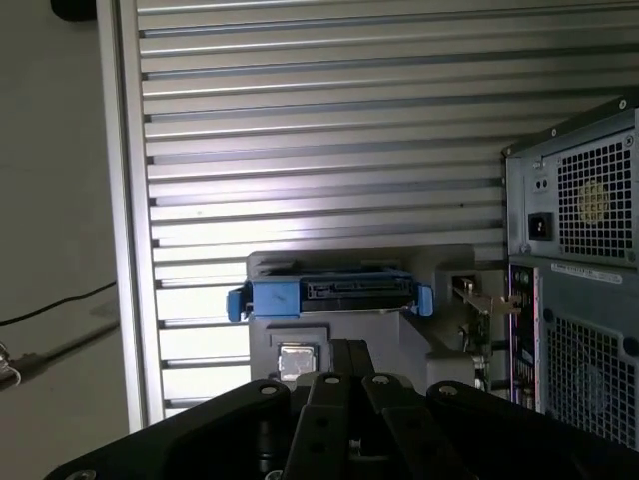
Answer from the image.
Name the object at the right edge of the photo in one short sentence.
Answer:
It is a desktop computer case with its back panel in view.
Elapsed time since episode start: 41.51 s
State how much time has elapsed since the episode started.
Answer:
41.51 s
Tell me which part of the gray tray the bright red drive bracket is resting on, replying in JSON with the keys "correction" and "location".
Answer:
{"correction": "the bracket is blue, not red", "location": "upper part of the tray"}
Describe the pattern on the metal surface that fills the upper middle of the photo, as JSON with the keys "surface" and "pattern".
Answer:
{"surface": "silver metal tabletop", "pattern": "parallel horizontal slats with dark grooves between them"}
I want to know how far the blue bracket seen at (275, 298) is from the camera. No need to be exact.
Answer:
9 in.
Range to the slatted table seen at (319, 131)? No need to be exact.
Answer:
15 in.
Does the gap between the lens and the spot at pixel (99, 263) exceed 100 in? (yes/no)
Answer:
No.
